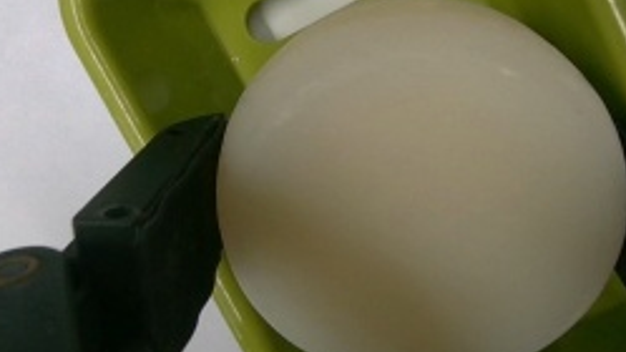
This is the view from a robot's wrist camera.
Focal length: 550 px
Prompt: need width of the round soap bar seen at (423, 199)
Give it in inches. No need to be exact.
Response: Something like 2 in.

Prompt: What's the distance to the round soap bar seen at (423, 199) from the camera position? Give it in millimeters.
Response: Around 76 mm.

